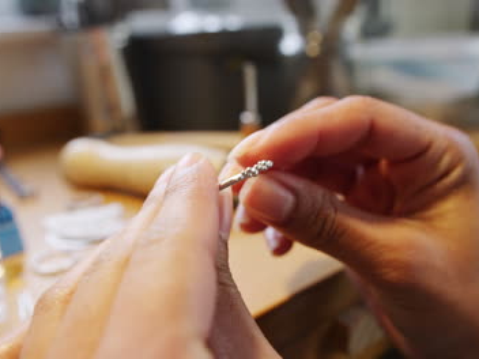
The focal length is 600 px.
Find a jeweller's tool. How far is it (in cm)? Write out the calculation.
Position in the image: (246, 173)
Endpoints: (219, 186), (271, 162)
Size in the image = √((271 − 219)² + (186 − 162)²) = 57 px
True size ≈ 1.9 cm
Distance from the camera = focal length × true size / size in the image = 600 × 1.9 / 57 = 20.0 cm
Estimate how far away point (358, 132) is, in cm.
23.3
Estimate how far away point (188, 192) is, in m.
0.173
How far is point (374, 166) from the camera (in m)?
0.273
